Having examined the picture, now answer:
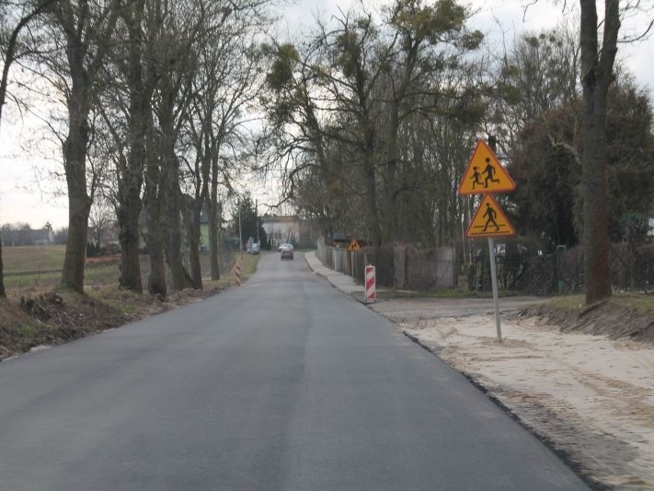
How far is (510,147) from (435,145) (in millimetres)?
6784

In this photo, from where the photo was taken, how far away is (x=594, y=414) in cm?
732

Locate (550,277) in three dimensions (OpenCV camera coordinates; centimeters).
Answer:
(785, 113, 2678)

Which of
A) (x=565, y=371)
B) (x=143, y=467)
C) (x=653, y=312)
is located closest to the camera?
(x=143, y=467)

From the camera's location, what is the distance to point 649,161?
2820 cm

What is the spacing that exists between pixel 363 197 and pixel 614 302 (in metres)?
32.7

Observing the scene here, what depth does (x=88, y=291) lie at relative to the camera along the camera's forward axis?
26158mm

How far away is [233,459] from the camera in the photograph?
5.91 meters

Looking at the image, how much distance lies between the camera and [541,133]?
2990cm

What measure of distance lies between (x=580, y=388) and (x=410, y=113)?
27.6 metres

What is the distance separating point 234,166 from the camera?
119 ft

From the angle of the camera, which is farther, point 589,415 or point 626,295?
point 626,295

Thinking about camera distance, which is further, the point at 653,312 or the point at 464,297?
the point at 464,297

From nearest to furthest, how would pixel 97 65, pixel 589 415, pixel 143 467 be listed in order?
pixel 143 467 < pixel 589 415 < pixel 97 65

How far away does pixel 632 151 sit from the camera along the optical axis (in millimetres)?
28053

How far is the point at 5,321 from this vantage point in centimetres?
1479

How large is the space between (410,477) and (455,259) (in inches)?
1069

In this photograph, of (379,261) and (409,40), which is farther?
(379,261)

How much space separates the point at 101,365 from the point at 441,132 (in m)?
34.6

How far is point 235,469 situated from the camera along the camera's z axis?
5.64 meters

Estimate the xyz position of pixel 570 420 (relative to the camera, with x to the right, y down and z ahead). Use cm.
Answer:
(226, 162, 708)

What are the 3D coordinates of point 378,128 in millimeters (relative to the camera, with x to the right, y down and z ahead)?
(2583, -5857, 38325)

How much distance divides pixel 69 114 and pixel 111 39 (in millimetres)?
2861
